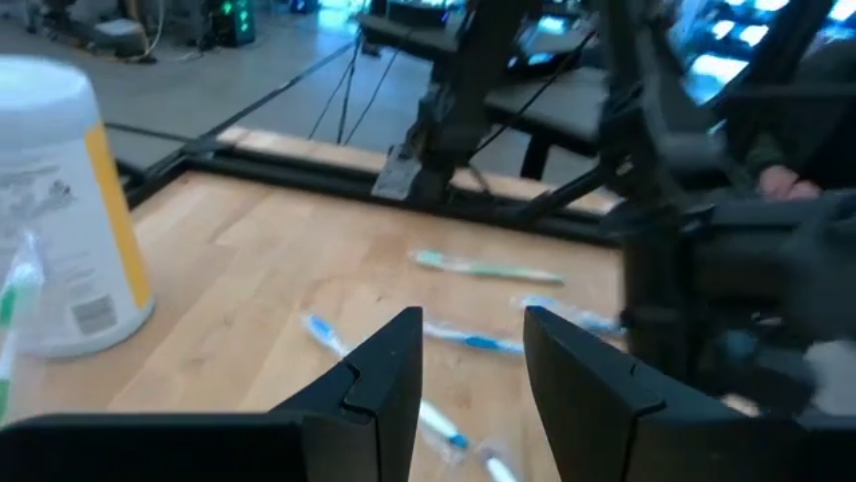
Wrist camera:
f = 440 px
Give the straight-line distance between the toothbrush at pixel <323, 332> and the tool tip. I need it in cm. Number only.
32.8
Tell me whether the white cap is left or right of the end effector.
left
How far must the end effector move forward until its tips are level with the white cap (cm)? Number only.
18.6
